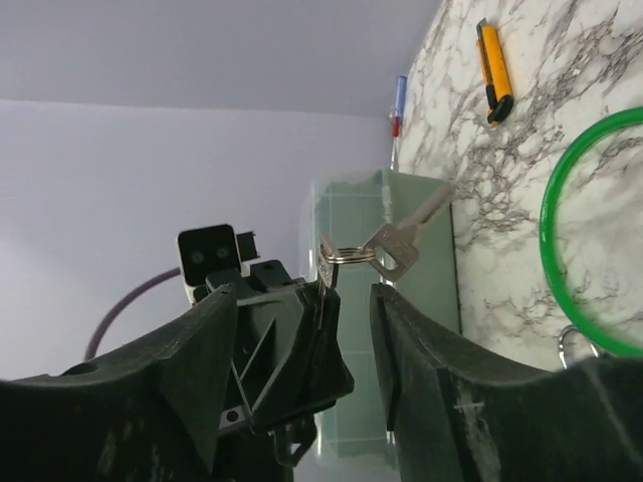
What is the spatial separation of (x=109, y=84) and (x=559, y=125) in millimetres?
818

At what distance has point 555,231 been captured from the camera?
1.283 ft

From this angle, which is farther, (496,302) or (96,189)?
(96,189)

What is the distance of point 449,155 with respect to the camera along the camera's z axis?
2.019 feet

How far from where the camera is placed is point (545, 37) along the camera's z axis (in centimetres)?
40.7

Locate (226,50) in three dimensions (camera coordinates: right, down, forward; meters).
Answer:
(-0.184, -0.362, 0.732)

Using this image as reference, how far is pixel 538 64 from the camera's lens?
1.372ft

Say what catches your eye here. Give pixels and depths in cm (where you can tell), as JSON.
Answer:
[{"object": "split ring", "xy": [342, 254]}, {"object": "yellow utility knife", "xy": [491, 62], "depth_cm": 47.5}]

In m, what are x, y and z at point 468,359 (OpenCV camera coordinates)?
(0.028, 0.023, 0.077)

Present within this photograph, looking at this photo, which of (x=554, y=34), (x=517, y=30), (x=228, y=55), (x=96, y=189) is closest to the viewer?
(x=554, y=34)

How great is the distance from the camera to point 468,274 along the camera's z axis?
1.822 ft

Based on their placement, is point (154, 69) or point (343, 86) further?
point (343, 86)

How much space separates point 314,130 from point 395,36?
27.1cm

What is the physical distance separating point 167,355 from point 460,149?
0.573m

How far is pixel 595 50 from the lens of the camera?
345mm

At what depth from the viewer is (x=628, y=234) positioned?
1.022 ft

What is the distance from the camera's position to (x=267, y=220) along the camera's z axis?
830 millimetres

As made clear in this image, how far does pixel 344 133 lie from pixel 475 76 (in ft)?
1.369
